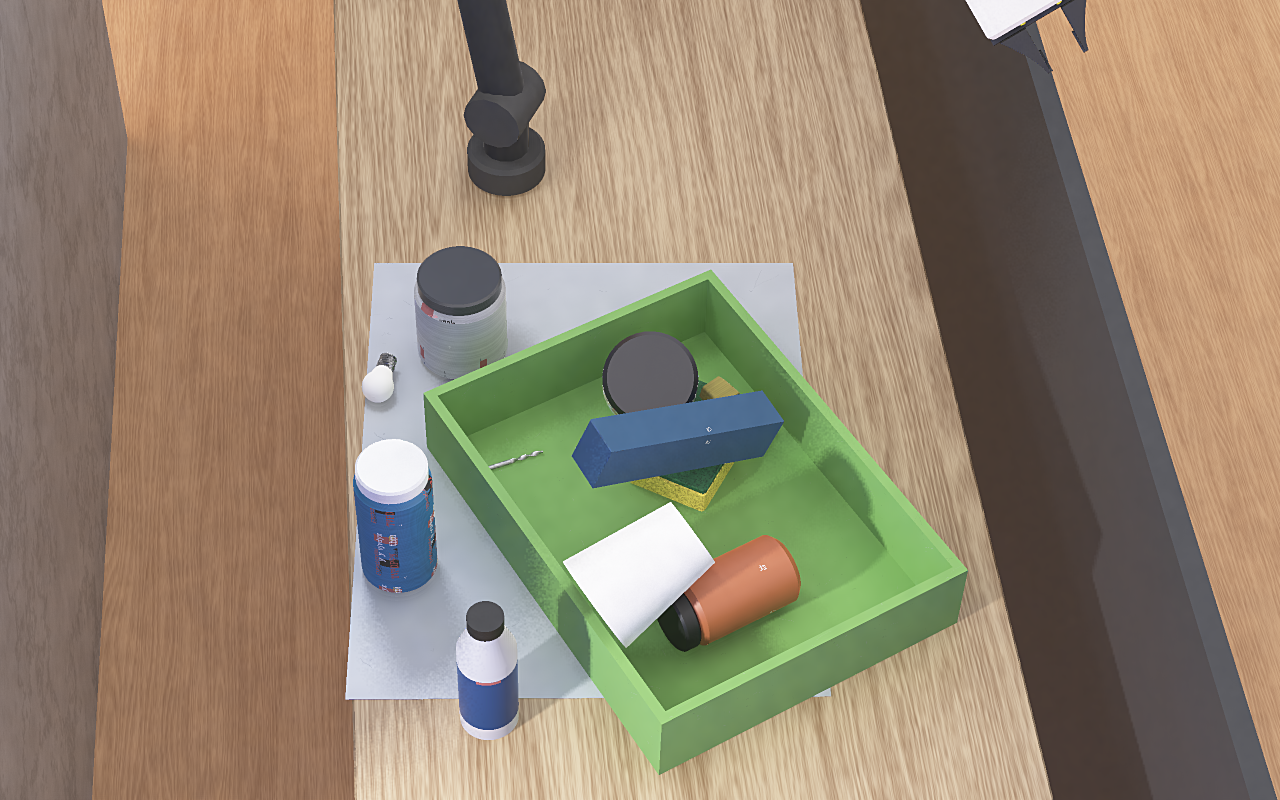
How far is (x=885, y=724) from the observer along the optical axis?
2.019 meters

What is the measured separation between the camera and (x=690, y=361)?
2.151 m

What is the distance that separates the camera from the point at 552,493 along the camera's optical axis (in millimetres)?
2165

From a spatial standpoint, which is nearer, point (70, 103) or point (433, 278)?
point (433, 278)

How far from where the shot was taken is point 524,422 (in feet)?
7.275

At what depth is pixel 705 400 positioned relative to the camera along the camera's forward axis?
6.926 ft

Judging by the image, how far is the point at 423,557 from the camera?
2065mm

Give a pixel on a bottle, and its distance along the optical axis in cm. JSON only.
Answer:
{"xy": [487, 673], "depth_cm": 192.6}

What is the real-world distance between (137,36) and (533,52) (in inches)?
58.12

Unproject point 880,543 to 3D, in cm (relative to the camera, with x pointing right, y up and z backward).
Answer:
(21.1, -12.6, -213.7)

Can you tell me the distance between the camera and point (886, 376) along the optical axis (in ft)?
7.444

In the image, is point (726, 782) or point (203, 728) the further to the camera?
point (203, 728)

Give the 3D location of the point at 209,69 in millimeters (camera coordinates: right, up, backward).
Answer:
(-671, 515, -3798)

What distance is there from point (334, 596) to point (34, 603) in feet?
1.925

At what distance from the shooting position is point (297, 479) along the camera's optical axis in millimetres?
3271

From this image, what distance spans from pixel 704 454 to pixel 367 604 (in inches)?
12.46

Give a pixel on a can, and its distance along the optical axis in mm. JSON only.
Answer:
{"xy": [649, 373], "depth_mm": 2149}

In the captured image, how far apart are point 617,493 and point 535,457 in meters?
0.084

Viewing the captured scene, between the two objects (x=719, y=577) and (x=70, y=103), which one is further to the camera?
(x=70, y=103)
